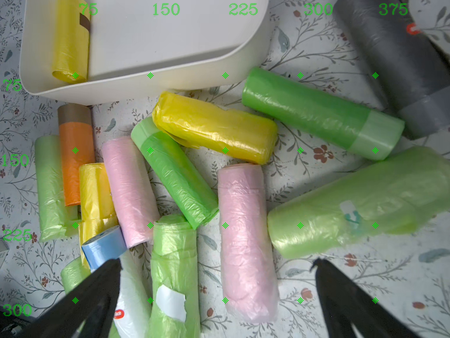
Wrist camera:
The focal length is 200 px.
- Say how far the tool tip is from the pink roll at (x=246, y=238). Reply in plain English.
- From the fingertips, the distance to the pink roll at (x=246, y=238) comes to 10.6 centimetres.
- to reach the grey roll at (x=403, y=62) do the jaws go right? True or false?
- true
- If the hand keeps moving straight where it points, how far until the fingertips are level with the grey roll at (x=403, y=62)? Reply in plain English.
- Measured along the approach axis, the fingertips are short of the grey roll at (x=403, y=62) by 12.8 centimetres.
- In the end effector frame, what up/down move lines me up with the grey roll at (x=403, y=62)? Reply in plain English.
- Aligning the fingers with the grey roll at (x=403, y=62), as seen in the wrist camera, takes a vertical move of 8.1 centimetres up.
